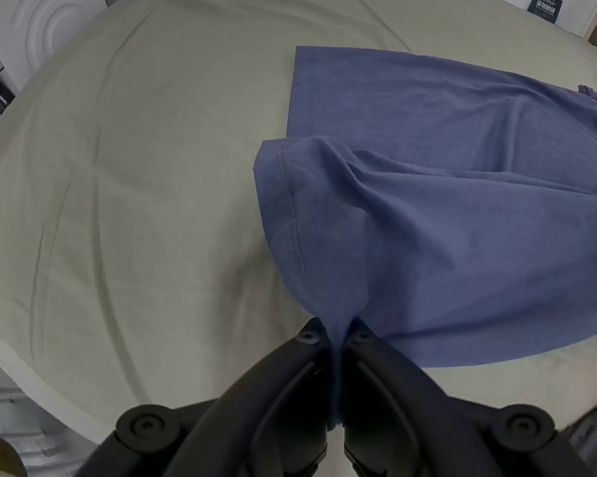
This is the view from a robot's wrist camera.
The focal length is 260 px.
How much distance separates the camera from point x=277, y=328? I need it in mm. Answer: approximately 153mm
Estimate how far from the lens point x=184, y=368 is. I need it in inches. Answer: approximately 5.8in
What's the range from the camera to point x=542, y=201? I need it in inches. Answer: approximately 6.0in
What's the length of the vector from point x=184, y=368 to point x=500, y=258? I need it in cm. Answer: approximately 22.3cm
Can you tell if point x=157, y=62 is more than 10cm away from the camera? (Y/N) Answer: Y
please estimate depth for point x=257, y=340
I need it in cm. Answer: approximately 15.1cm
